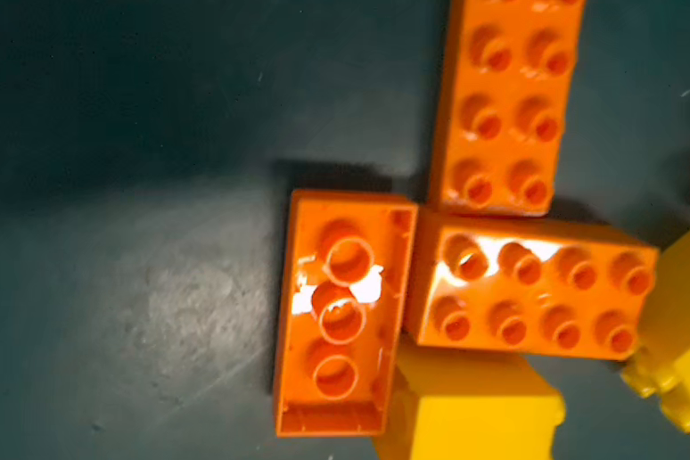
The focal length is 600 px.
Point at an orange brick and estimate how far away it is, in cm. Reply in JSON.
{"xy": [518, 4], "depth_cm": 15.2}
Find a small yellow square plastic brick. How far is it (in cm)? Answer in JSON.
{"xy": [476, 413], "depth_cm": 15.6}
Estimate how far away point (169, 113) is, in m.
0.155
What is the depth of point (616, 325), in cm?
16.5
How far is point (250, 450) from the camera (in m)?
0.183
